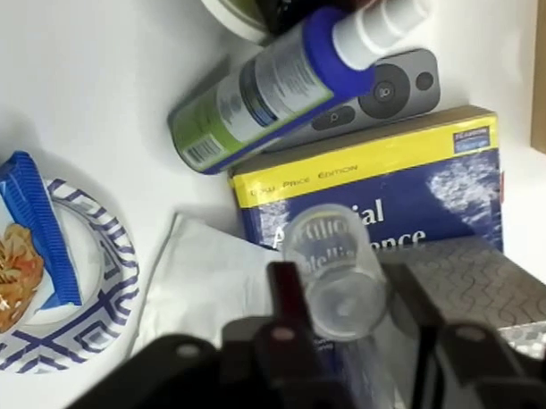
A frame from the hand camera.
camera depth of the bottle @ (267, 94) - 35.4 cm.
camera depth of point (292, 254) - 17.1 cm.
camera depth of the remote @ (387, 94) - 47.6 cm.
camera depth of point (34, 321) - 49.1 cm.
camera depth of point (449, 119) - 46.0 cm.
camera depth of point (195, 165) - 43.6 cm.
